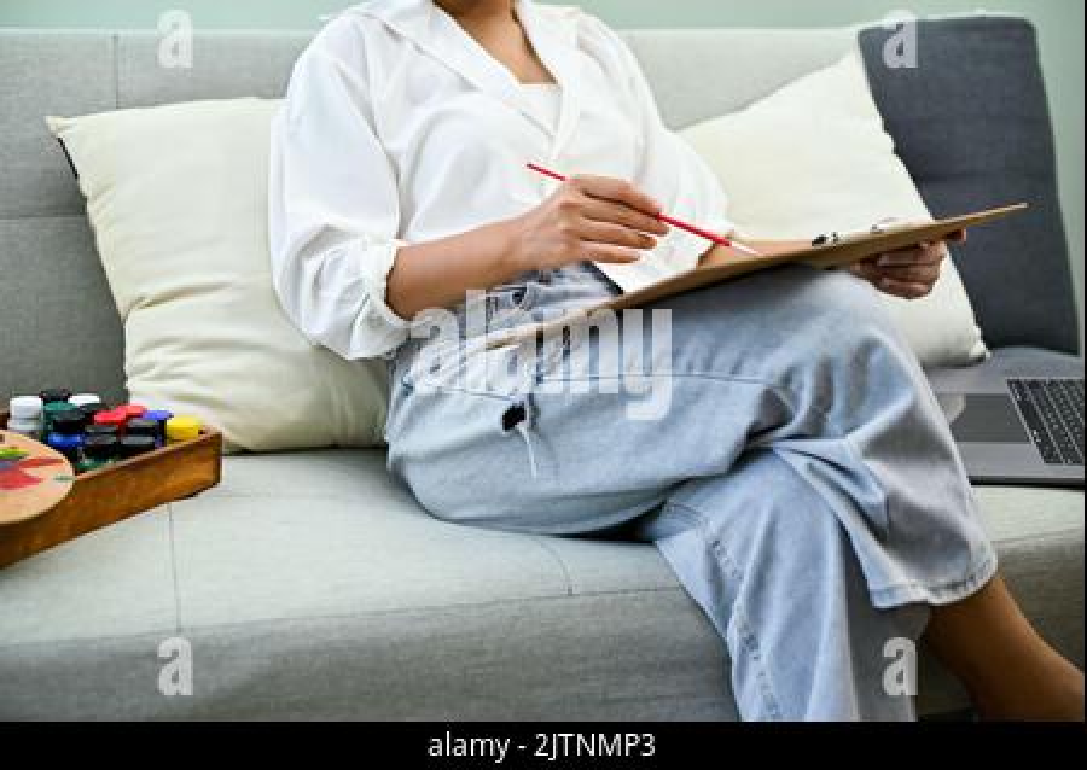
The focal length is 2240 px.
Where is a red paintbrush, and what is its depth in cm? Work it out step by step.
Location: (667, 220)
Edge pixels: (527, 165), (759, 254)
Apparent size = sqrt((759 - 527)^2 + (254 - 165)^2) = 248 px
Real size ≈ 25.2 cm
Distance from the camera = focal length * real size / apparent size = 2240 * 25.2 / 248 = 227.6 cm
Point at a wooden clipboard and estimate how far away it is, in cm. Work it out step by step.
Location: (769, 261)
Edge pixels: (489, 339), (1025, 203)
Apparent size = sqrt((1025 - 489)^2 + (339 - 203)^2) = 553 px
Real size ≈ 52.6 cm
Distance from the camera = focal length * real size / apparent size = 2240 * 52.6 / 553 = 213.1 cm
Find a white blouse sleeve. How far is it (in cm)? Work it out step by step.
Location: (334, 213)
Edge pixels: (315, 47), (349, 358)
Apparent size = sqrt((349 - 315)^2 + (358 - 47)^2) = 313 px
Real size ≈ 33.9 cm
Distance from the camera = focal length * real size / apparent size = 2240 * 33.9 / 313 = 242.6 cm
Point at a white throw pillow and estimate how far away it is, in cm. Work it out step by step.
Location: (211, 278)
Edge pixels: (119, 112), (300, 447)
Apparent size = sqrt((300 - 119)^2 + (447 - 112)^2) = 381 px
Real size ≈ 43.7 cm
Distance from the camera = focal length * real size / apparent size = 2240 * 43.7 / 381 = 256.9 cm
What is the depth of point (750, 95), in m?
2.982
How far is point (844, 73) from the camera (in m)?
2.961
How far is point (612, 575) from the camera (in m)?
2.208
